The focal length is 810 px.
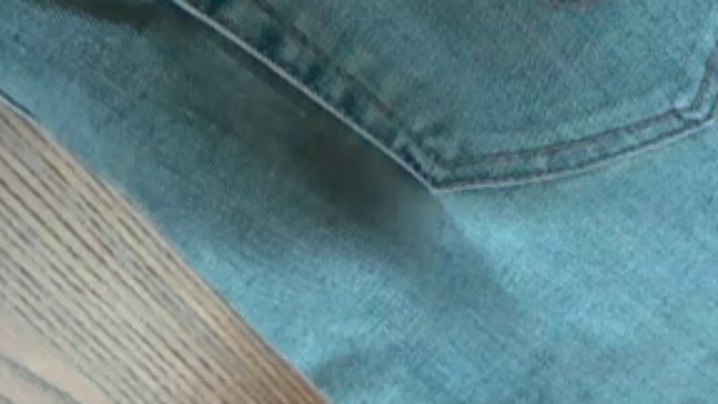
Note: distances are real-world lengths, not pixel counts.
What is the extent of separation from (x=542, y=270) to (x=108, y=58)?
11.5 cm

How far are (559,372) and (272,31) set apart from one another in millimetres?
116

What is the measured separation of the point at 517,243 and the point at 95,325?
0.110 m

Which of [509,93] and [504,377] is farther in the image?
[504,377]

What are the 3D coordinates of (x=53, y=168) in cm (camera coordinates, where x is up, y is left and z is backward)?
(0.8, 7.1, -20.4)

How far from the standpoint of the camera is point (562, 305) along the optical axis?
8.24 inches

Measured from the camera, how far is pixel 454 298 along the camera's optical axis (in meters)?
0.208

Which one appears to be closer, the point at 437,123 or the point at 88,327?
the point at 437,123

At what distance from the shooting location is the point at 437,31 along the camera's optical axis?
184 mm

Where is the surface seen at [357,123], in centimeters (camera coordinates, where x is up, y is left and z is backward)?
(1.8, 0.0, -19.2)

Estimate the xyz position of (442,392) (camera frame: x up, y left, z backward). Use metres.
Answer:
(-0.051, -0.023, -0.217)

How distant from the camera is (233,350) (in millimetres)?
221

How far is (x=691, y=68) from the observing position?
0.601ft

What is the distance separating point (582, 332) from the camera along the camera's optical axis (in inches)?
8.38

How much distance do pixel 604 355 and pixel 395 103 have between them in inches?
3.59

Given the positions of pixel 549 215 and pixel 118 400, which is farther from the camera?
pixel 118 400

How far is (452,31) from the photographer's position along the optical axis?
0.602ft

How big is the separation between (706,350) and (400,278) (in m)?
0.088

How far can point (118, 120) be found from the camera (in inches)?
7.64

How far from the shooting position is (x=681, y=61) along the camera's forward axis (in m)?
0.183

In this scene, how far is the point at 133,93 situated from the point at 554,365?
126 mm
